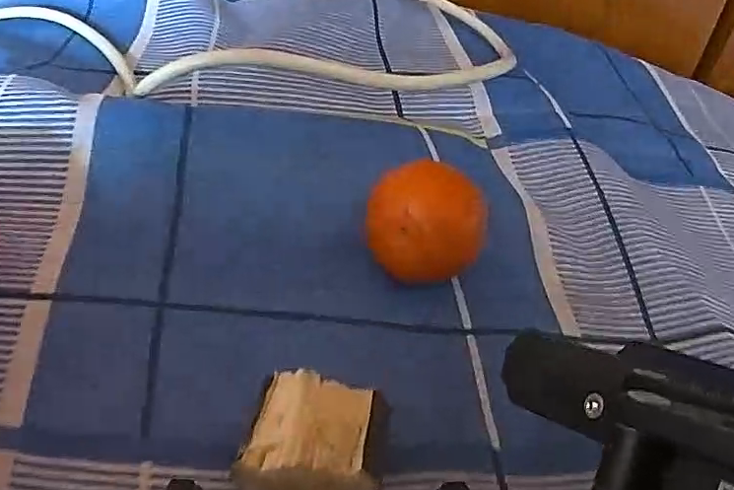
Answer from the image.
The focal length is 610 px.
**Question:** If the camera were pointing due north, would the tan cut chunk be east or west of the loose orange located at (427, 219)?
**Answer:** West.

**Question:** If the wrist camera were rolled a half turn about its viewing axis before the shot, which side of the loose orange located at (427, 219) would the tan cut chunk appear on, right or left?
**Answer:** Right.

